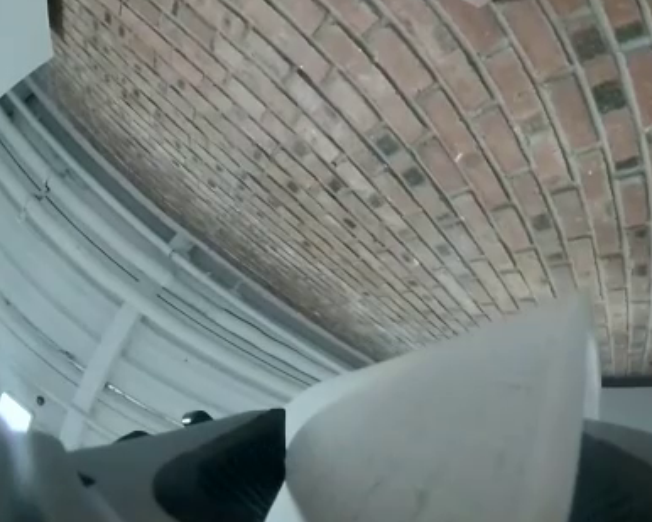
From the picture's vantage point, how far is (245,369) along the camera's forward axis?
4.205ft

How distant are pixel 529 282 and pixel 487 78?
45.4cm

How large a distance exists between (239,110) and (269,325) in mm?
1070

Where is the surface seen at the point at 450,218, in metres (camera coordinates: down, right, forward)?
(-0.093, 0.247, 0.479)

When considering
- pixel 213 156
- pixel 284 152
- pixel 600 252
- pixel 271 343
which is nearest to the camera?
pixel 600 252

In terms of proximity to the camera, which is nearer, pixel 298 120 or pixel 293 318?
pixel 298 120

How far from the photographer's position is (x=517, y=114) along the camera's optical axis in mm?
271

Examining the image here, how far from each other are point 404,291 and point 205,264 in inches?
43.99

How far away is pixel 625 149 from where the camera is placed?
18.9 cm

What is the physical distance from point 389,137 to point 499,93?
0.635 feet

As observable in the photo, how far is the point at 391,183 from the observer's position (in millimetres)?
496

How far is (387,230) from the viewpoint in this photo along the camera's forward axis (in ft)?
1.99

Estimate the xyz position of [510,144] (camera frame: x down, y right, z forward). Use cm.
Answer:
(-18.9, 26.4, 30.7)

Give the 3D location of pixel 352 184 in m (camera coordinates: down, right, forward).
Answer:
(-0.166, 0.052, 0.555)

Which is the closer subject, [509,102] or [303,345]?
[509,102]

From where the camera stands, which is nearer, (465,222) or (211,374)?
(465,222)

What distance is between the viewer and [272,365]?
4.533 feet

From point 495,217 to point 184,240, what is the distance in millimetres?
1491

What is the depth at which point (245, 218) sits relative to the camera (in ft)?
3.01

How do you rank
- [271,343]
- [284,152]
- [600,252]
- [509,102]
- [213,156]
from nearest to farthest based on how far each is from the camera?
1. [509,102]
2. [600,252]
3. [284,152]
4. [213,156]
5. [271,343]

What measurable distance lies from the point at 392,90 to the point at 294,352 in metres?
1.35

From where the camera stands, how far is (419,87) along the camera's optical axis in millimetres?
330

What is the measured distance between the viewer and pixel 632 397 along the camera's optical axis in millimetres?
368
